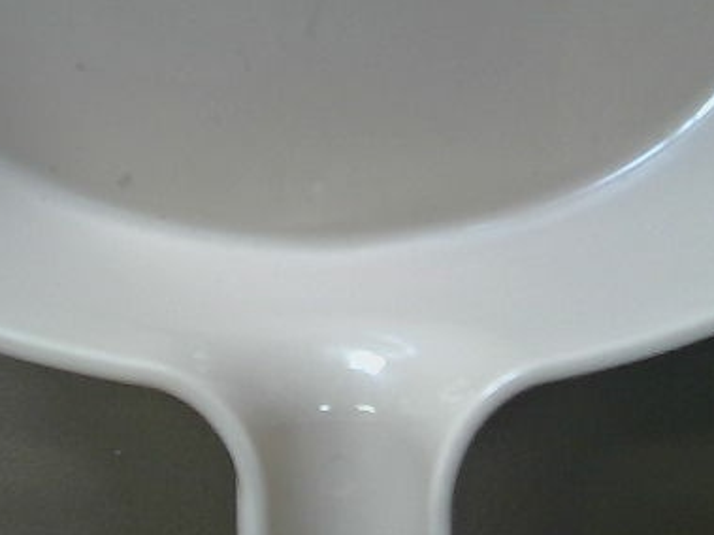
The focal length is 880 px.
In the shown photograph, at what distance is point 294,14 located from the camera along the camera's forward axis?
17.3cm

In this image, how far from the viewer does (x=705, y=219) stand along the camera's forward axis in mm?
165

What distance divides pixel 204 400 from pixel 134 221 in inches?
2.02

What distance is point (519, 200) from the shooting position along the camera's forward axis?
0.181m

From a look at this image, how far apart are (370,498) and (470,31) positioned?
0.310ft

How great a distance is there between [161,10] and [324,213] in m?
0.051

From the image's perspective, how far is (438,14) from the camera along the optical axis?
0.175 metres

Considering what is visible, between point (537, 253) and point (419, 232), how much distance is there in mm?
24

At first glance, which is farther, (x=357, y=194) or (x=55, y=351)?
(x=357, y=194)

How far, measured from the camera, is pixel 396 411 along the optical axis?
0.457ft

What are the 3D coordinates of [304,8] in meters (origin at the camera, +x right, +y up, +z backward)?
(-0.010, 0.050, -0.173)

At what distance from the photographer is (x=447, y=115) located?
0.178 m

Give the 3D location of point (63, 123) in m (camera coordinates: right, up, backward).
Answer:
(-0.058, 0.029, -0.170)

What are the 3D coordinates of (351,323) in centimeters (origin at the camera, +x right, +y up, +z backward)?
(-0.1, -1.0, -15.4)

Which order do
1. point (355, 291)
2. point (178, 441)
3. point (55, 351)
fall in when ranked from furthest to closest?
point (178, 441)
point (355, 291)
point (55, 351)

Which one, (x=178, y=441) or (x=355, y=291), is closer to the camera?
(x=355, y=291)

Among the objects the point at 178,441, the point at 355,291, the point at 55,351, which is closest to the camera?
the point at 55,351

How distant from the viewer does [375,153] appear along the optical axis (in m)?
0.177

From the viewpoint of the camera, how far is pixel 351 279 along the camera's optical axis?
16.7cm

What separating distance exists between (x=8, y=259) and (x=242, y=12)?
65 mm

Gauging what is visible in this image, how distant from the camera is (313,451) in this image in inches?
5.29

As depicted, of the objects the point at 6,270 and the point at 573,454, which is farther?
the point at 573,454

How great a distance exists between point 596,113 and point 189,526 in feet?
0.401
